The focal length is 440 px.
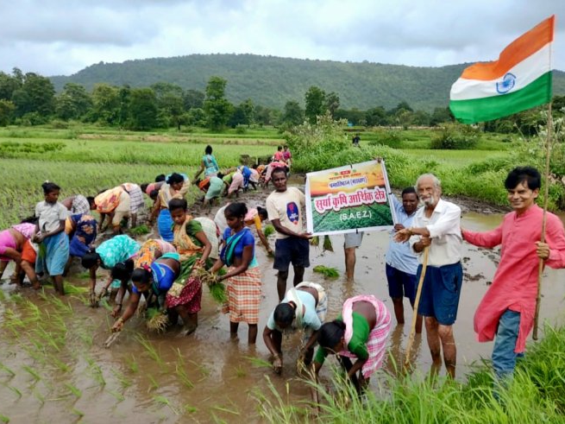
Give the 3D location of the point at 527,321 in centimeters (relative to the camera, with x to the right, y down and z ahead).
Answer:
(170, 76, 313)

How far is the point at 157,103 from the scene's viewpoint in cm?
6863

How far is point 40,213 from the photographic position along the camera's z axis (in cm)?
578

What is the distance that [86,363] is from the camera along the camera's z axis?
13.8 feet

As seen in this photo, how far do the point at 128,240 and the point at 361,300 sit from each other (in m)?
3.07

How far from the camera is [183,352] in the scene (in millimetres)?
4456

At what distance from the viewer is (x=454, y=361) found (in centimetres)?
375

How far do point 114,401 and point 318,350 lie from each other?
1762mm

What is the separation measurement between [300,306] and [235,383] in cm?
103

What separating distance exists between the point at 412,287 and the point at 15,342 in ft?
13.7

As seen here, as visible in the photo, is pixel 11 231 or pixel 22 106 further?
pixel 22 106

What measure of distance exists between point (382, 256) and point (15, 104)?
266ft

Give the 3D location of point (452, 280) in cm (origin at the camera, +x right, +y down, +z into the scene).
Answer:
(135, 54, 359)

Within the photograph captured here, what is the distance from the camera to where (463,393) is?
3.16 metres

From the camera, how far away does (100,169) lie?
1795 cm

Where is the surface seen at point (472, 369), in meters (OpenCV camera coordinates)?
(1.69, 1.40, 4.01)

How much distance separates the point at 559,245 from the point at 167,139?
3476 cm

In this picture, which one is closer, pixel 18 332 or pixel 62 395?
pixel 62 395

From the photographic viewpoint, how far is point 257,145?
33.1 m

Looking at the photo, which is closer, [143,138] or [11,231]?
[11,231]

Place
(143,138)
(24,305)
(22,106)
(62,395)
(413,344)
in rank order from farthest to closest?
(22,106)
(143,138)
(24,305)
(413,344)
(62,395)

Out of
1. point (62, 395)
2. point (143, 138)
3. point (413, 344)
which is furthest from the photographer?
point (143, 138)

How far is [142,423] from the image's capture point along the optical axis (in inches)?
132
